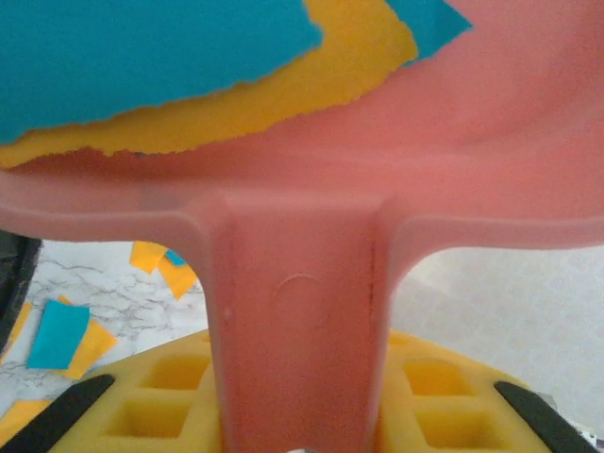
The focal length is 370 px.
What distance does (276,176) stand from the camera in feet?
0.220

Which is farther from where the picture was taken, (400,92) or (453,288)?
(453,288)

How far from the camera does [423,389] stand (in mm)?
73

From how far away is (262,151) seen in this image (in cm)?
7.4

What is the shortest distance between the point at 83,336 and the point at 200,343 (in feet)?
1.058

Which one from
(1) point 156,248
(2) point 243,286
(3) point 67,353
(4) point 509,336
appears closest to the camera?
(2) point 243,286

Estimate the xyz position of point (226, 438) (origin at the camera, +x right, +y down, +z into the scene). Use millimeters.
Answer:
(-12, 36, 62)

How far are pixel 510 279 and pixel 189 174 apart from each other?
31.08 inches

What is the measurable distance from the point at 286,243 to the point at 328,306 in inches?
0.49

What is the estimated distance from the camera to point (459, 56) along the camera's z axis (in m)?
0.073

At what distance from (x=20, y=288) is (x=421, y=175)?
0.090m

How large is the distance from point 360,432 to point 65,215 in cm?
6.0

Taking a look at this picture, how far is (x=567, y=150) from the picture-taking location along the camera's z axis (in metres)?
0.066

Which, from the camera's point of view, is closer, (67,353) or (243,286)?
(243,286)

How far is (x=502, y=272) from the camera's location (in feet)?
2.381

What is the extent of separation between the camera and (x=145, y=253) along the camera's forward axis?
415 mm

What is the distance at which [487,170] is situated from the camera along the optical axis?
0.067 meters

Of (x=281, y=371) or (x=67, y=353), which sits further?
(x=67, y=353)

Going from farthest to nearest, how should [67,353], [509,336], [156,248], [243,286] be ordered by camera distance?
[509,336] → [156,248] → [67,353] → [243,286]

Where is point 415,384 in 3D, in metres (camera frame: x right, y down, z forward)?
(0.023, 0.032, 0.073)

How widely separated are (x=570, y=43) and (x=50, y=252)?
1.280 feet

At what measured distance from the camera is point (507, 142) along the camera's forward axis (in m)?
0.073

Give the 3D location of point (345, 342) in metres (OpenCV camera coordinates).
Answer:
(0.007, 0.019, 0.060)
